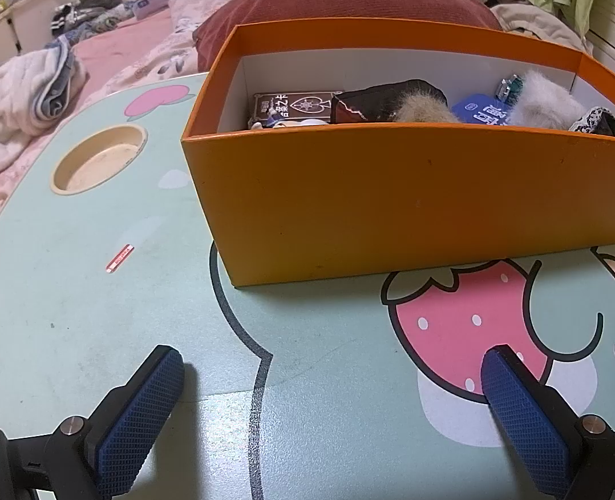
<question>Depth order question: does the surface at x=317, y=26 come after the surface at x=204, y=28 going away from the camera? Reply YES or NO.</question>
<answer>NO</answer>
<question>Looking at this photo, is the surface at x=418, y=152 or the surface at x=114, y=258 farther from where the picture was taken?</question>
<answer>the surface at x=114, y=258</answer>
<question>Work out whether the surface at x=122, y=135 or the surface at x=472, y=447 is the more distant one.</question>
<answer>the surface at x=122, y=135</answer>
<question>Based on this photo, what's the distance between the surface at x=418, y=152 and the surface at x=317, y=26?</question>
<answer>127mm</answer>
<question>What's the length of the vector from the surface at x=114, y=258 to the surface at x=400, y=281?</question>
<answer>132mm</answer>
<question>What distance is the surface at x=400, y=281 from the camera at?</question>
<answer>134mm</answer>
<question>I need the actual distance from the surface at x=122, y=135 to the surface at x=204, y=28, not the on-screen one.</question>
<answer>263mm</answer>
